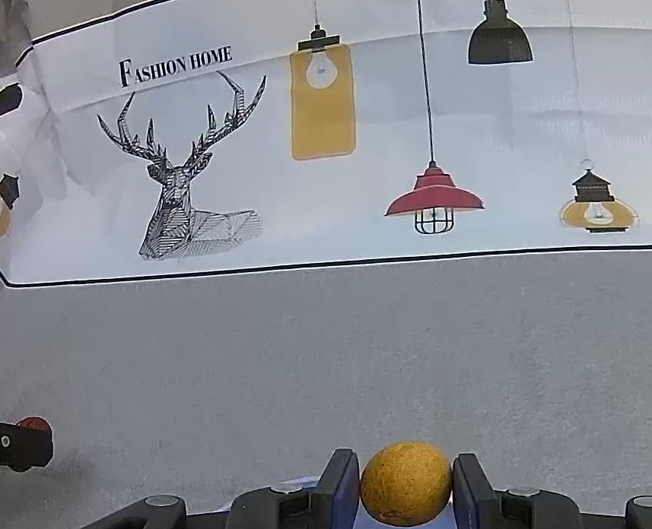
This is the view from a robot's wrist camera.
the depth at the spot at pixel (x=51, y=372)? No need to be exact. 42 cm
Could you figure out which of the spot at pixel (x=385, y=96) and the spot at pixel (x=243, y=390) is farther away? the spot at pixel (x=385, y=96)
I want to know how far the spot at pixel (x=284, y=249) is from the camera. No need to be exact. 48 cm
Along the viewing direction, how far away is the spot at pixel (x=1, y=0)? No need to be exact. 63 cm
